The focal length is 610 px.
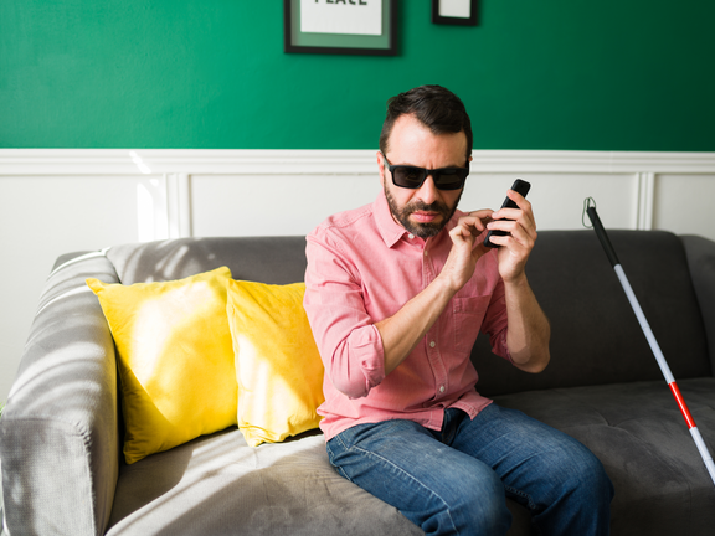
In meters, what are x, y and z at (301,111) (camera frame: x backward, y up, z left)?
(-2.21, 0.57, 0.20)

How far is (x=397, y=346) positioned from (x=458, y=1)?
1548 millimetres

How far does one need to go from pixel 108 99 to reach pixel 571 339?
1.75 meters

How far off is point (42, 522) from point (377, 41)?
1800mm

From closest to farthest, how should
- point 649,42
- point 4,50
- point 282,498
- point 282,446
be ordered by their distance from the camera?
point 282,498, point 282,446, point 4,50, point 649,42

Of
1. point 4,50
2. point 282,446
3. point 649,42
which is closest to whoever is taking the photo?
point 282,446

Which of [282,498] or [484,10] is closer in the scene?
[282,498]

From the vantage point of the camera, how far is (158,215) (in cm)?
216

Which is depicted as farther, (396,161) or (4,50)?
(4,50)

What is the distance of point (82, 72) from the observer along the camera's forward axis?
2.05 m

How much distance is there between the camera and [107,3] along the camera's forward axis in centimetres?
203

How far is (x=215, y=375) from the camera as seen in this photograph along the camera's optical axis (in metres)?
1.57

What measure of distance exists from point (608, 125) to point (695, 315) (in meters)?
0.82

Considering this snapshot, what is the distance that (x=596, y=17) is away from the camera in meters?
2.38

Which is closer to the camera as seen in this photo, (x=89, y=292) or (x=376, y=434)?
(x=376, y=434)

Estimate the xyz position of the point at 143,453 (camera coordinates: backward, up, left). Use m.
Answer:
(-1.48, -0.45, 0.51)

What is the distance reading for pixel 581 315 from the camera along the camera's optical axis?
2.07m

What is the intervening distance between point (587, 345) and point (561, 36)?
121 cm

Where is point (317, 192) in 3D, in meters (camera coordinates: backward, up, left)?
(-2.24, 0.28, 0.15)

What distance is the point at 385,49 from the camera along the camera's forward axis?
2215 mm

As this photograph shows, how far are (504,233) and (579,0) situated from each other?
1508 mm

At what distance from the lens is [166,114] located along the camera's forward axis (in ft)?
6.94

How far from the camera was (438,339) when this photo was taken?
1478mm
